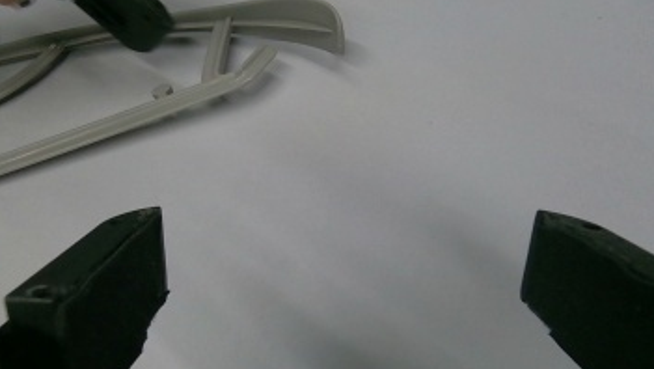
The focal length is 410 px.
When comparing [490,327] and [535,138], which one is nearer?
[490,327]

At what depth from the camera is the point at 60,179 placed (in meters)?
0.186

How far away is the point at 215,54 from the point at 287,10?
51mm

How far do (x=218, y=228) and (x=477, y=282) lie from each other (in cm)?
10.2

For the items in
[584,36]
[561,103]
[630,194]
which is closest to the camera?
[630,194]

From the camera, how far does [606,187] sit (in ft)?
0.540

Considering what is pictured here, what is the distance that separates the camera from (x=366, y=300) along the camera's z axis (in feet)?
0.477

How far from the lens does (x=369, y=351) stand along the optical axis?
0.445ft

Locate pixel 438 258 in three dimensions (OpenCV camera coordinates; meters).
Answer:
(0.041, 0.027, 0.153)

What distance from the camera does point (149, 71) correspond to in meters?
0.225

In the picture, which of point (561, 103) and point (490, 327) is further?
point (561, 103)

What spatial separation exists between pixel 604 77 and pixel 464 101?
0.217ft

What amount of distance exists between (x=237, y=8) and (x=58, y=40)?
116 mm

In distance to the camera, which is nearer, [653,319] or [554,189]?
[653,319]

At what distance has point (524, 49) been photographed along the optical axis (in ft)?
0.697

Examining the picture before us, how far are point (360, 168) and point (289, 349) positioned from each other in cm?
8.0

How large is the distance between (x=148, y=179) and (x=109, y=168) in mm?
23

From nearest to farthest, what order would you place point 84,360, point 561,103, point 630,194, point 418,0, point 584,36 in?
point 84,360
point 630,194
point 561,103
point 584,36
point 418,0

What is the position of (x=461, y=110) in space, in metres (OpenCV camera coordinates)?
(0.062, -0.034, 0.193)

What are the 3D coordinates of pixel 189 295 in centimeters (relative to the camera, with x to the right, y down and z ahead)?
(-5.3, 4.2, 15.0)

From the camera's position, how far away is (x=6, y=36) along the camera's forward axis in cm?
25.6

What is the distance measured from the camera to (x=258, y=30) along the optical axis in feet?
0.767

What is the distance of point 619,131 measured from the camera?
0.589 feet
